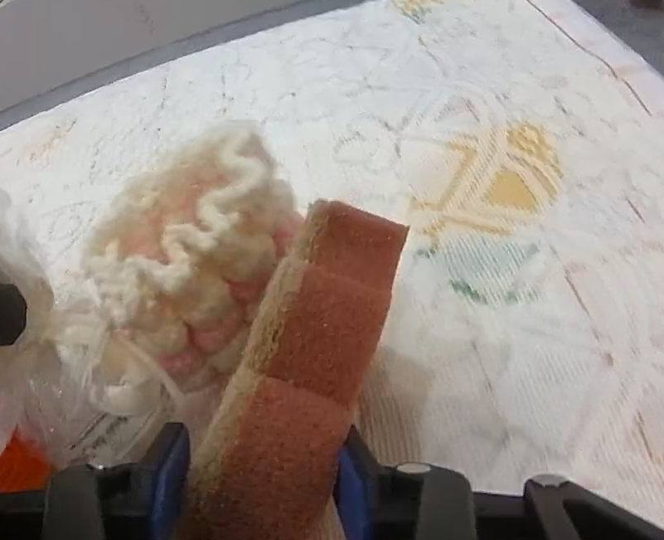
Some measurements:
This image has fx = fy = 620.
Of pixel (594, 488) and pixel (582, 182), the one with the larger depth is pixel (582, 182).
Of pixel (75, 187) and pixel (632, 290), the one with the larger depth is pixel (75, 187).
Of pixel (92, 153) and pixel (513, 377), the one with the larger depth is pixel (92, 153).
The distance between the lens and pixel (524, 425) is 21 cm.
